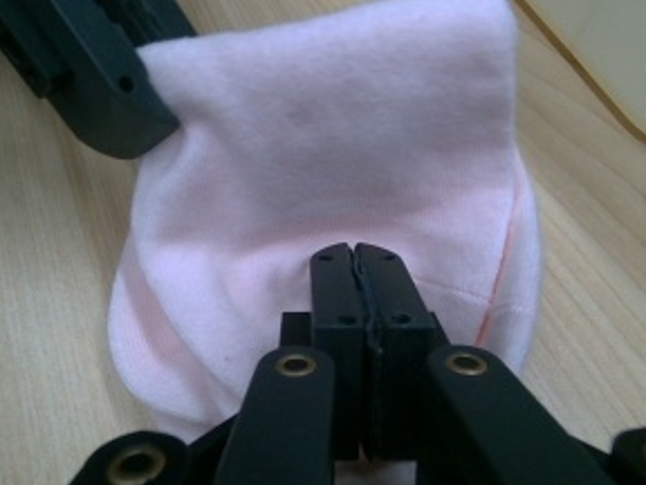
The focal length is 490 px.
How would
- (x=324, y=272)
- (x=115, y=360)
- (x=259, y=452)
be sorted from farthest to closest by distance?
(x=115, y=360)
(x=324, y=272)
(x=259, y=452)

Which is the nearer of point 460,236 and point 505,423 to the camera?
point 505,423

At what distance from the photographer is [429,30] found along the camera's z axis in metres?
0.080

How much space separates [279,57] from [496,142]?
4.3 centimetres

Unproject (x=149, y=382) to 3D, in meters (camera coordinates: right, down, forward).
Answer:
(-0.034, 0.028, 0.095)

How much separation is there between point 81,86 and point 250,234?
0.137ft

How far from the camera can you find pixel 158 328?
9.5cm

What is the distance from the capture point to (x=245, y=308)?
0.095m

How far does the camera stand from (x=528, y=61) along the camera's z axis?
0.565 feet

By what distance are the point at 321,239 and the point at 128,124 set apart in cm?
4.4

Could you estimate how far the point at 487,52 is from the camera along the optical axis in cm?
8.2

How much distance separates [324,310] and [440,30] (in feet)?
0.162

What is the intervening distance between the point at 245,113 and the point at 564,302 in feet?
0.308

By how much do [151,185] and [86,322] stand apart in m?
0.040

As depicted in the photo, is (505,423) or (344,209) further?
(344,209)

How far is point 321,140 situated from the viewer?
0.291 ft

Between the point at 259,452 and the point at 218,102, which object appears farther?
the point at 218,102

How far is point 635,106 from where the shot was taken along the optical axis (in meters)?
0.154

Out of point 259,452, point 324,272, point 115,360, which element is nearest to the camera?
point 259,452

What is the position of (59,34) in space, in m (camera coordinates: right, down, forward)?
(-0.047, -0.037, 0.085)

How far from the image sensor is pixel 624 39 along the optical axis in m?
0.150

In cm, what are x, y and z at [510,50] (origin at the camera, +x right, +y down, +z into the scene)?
(3.1, -3.2, 8.3)

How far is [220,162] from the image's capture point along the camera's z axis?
9.0 centimetres
